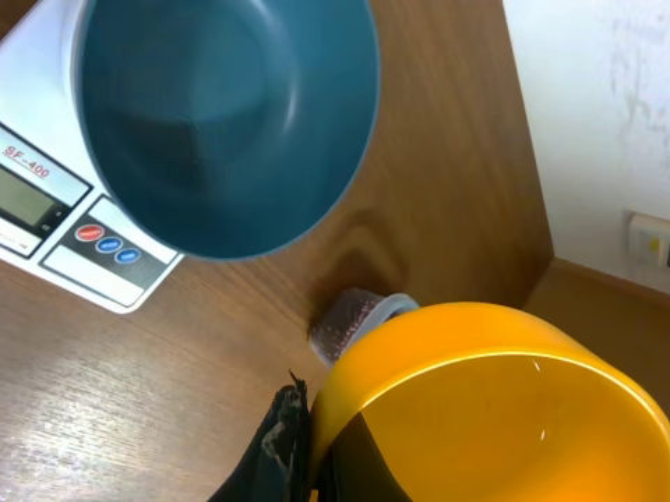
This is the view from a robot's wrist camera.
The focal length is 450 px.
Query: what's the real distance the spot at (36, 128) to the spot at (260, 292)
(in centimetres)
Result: 22.2 cm or so.
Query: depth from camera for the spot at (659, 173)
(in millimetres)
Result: The camera is 588 mm from the spot at (659, 173).
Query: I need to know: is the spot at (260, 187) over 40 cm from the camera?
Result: Nope
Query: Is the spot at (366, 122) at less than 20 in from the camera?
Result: Yep
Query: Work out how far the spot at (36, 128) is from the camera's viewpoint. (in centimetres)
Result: About 22.9 cm.
